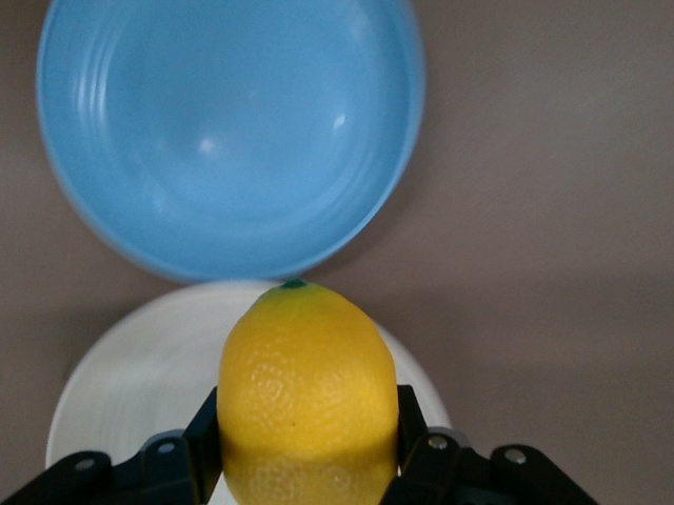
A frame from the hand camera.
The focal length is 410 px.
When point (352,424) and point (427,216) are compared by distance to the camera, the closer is point (352,424).
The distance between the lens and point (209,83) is 22.8 cm.
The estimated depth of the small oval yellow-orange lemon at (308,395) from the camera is 11.0 cm.
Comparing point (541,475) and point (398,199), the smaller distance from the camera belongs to point (541,475).
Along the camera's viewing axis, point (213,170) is 23.2 cm out.
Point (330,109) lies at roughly 22.7 cm from the camera.
